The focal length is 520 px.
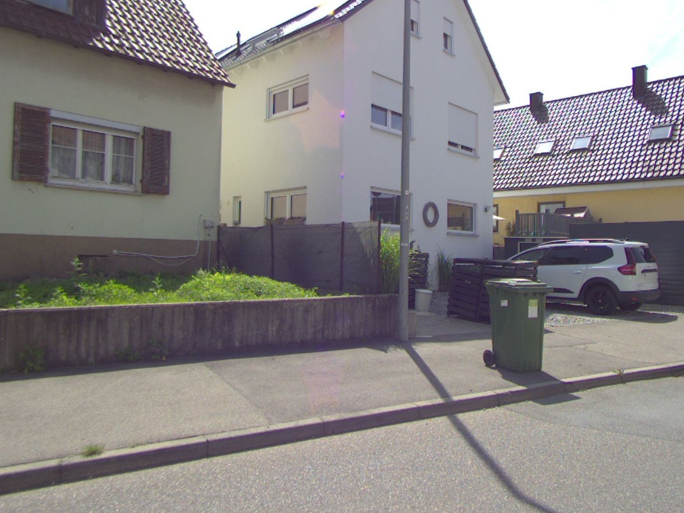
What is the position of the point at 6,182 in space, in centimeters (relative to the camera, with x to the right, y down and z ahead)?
(-587, -125, 897)

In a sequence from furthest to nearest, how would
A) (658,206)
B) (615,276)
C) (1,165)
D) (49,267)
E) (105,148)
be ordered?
(658,206) → (615,276) → (105,148) → (49,267) → (1,165)

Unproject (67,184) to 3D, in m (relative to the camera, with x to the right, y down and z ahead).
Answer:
(-5.25, -1.33, 9.84)

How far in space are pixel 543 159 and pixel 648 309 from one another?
11.7 metres

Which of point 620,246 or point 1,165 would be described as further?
point 620,246

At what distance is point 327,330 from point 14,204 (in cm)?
604

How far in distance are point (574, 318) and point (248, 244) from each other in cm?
690

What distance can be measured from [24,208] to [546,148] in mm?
20160

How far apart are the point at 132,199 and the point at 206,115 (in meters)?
2.59

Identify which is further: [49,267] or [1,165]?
[49,267]

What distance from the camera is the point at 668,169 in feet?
60.0

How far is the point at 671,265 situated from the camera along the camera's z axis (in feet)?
42.8

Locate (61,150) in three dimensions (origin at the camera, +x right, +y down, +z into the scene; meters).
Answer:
(-5.47, -1.99, 9.98)

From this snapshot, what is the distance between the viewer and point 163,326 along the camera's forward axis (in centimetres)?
674

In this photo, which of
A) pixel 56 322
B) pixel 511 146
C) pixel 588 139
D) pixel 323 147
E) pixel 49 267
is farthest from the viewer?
pixel 511 146

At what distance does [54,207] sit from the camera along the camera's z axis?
9527 millimetres

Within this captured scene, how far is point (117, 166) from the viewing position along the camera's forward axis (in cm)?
1075

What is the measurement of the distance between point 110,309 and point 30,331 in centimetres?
88

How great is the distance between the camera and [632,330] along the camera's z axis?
9.05 metres

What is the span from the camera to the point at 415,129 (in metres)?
14.9

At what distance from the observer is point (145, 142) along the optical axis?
10.6m

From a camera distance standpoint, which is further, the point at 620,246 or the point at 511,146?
the point at 511,146

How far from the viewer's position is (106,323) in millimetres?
6343
